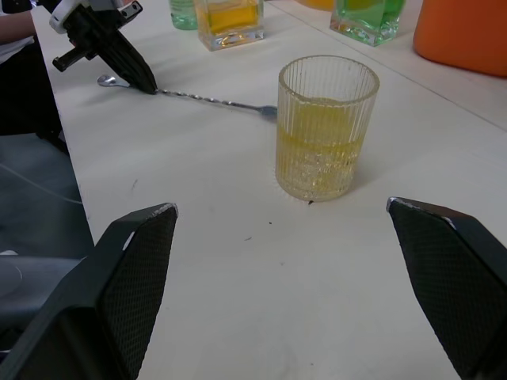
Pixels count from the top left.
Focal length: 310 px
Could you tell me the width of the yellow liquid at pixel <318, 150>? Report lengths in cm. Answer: 6.3 cm
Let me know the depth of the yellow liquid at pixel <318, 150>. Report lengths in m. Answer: 0.230 m
